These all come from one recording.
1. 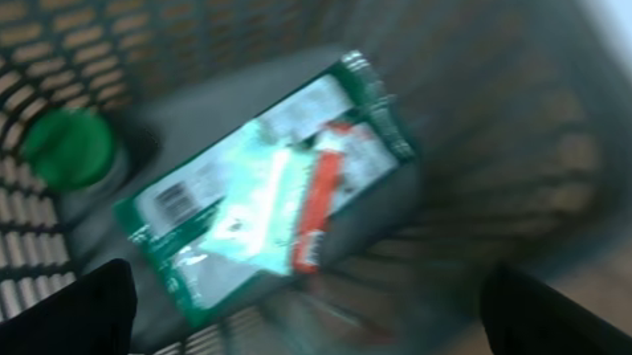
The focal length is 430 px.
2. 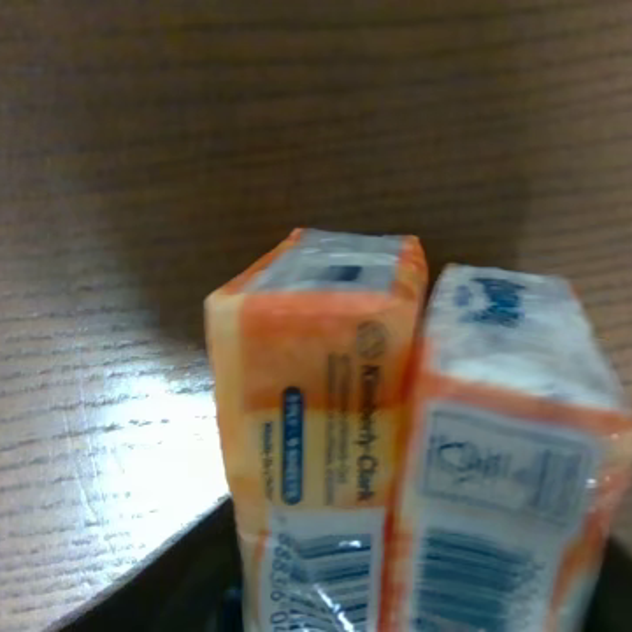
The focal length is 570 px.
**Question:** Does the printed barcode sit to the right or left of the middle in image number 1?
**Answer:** Left

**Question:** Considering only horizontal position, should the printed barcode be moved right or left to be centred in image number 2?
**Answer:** Left

